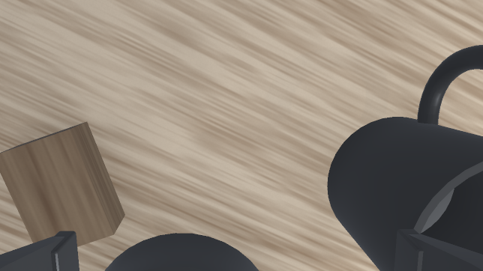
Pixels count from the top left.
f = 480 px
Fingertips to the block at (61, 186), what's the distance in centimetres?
11 cm
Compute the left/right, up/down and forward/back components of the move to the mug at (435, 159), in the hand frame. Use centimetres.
7 cm to the right / 3 cm up / 2 cm forward
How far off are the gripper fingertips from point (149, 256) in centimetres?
10 cm
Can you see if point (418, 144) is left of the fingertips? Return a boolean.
false
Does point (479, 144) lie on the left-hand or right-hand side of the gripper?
right
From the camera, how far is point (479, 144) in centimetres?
17 cm
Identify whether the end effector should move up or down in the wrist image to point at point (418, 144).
up
